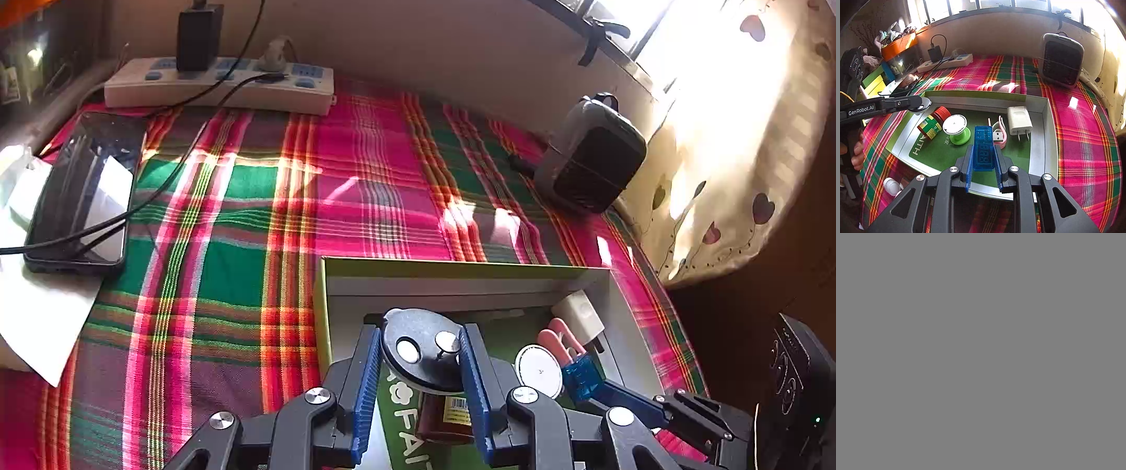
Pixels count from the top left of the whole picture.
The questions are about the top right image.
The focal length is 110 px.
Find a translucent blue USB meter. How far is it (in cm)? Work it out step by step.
Position in the image: (984, 147)
Endpoints: (983, 125), (983, 171)
Size in pixels = 171 - 125 = 46 px
Physical size ~ 5.3 cm
Distance from the camera = focal length * physical size / size in pixels = 110 * 5.3 / 46 = 12.7 cm
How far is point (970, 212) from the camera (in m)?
0.097
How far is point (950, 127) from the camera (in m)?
0.141
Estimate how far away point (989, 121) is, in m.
0.158
